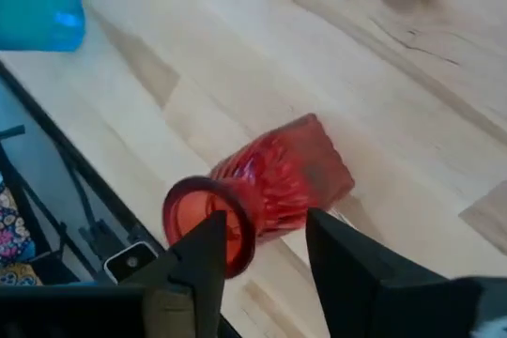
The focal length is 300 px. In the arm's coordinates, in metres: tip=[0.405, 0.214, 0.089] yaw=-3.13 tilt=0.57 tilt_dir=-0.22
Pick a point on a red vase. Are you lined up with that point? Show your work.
Red vase: at (284, 183)
Going straight down, the gripper lands at: (267, 221)
Error right in the image: about -0.003 m
Error up in the image: about 0.009 m
Image right, in the arm's axes = (cos(yaw), sin(yaw)) = (cos(-3.13), sin(-3.13)) = (-1.000, -0.012)
Image up, in the arm's axes = (-sin(yaw), cos(yaw)) = (0.012, -1.000)
Move = error right * image right + error up * image up = -0.003 * (-1.000, -0.012) + 0.009 * (0.012, -1.000) = (0.003, -0.009) m
Goal = tip + move = (0.405, 0.214) + (0.003, -0.009) = (0.408, 0.205) m
Length of the move = sqrt(0.003^2 + (-0.009)^2) = 0.009 m
Lined up (within 0.02 m)? 0.009 < 0.02, so yes
